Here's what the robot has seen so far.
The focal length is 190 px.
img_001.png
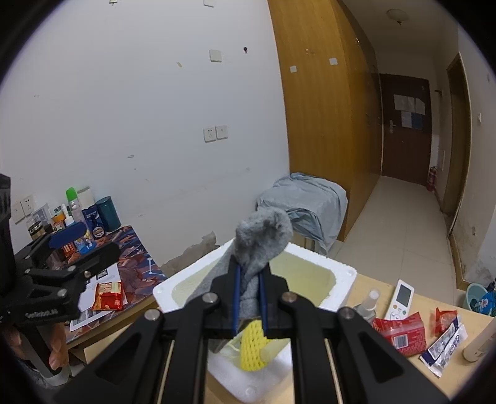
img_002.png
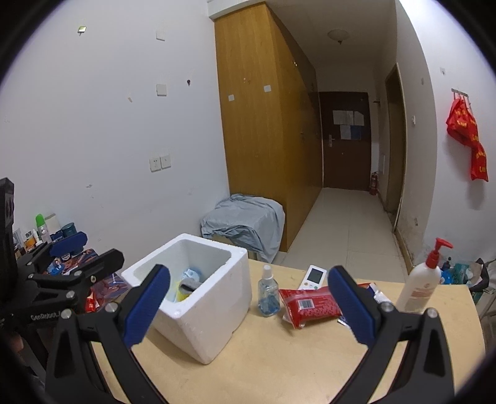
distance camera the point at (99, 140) About 75.0 cm.
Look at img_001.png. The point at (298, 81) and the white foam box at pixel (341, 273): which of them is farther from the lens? The point at (298, 81).
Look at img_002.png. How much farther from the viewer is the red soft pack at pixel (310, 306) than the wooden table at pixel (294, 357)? About 5.3 cm.
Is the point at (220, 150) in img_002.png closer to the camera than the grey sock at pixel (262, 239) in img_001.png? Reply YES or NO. NO.
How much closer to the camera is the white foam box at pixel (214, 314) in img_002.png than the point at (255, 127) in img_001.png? 102.6 cm.
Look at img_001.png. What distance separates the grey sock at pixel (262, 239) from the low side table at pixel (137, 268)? About 51.4 cm.
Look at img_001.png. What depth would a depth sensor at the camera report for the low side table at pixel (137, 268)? About 46.9 cm.
